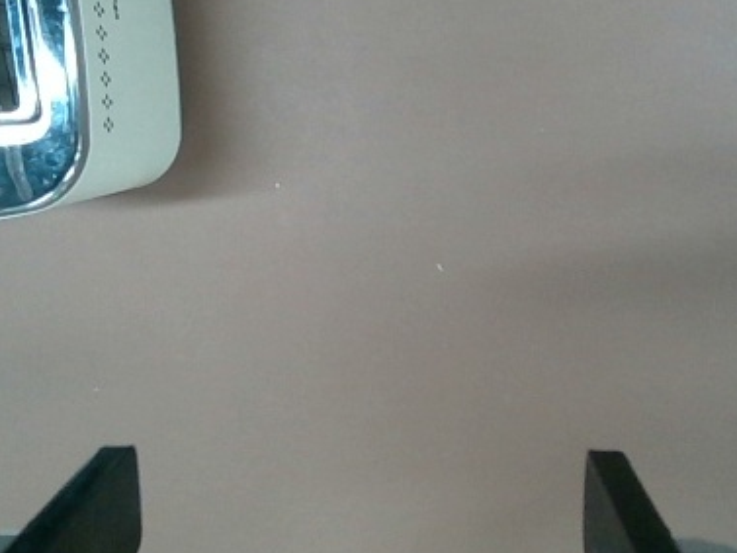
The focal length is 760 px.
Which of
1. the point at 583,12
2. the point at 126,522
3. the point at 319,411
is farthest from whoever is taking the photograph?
the point at 319,411

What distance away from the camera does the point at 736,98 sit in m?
0.538

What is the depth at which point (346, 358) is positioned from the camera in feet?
1.998

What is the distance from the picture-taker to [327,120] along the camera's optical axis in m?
0.571

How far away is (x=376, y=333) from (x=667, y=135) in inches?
10.57

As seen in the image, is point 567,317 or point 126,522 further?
point 567,317

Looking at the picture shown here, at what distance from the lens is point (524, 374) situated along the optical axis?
23.51 inches

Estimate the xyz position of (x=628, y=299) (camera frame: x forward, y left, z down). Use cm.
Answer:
(57.7, -20.0, 1.8)

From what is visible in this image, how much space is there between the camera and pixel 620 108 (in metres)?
0.548

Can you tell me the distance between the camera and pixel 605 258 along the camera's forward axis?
22.52 inches

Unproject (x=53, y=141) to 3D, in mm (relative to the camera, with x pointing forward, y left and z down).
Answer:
(419, 172, -75)

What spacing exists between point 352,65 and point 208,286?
0.207 meters

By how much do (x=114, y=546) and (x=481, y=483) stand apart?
1.659ft

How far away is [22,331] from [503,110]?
0.422 m

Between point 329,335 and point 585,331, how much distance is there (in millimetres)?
200

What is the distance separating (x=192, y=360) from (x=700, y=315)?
1.314ft

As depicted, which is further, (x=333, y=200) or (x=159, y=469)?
(x=159, y=469)

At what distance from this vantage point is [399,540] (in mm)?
636

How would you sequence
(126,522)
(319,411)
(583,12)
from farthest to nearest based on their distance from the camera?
(319,411) > (583,12) > (126,522)

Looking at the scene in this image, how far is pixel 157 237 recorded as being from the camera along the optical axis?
1.980 ft

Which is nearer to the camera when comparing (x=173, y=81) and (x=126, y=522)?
(x=126, y=522)

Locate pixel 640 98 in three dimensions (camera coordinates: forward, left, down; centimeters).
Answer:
(54.5, -20.3, -13.2)

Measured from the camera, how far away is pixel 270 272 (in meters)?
0.600
